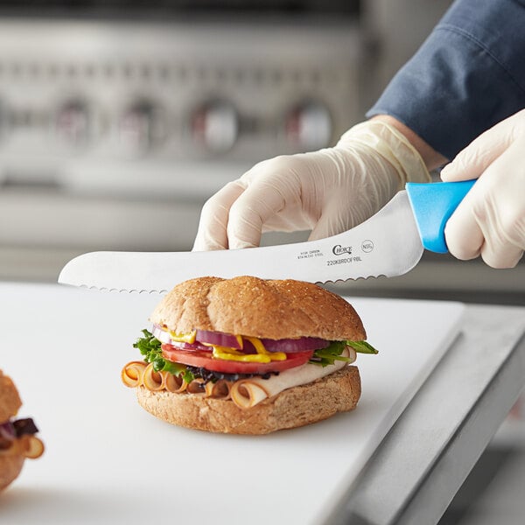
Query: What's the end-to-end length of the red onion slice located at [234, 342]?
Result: approximately 0.099 m
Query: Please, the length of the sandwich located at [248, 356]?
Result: approximately 0.143 m
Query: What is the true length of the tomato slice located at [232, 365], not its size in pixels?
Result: approximately 0.083 m
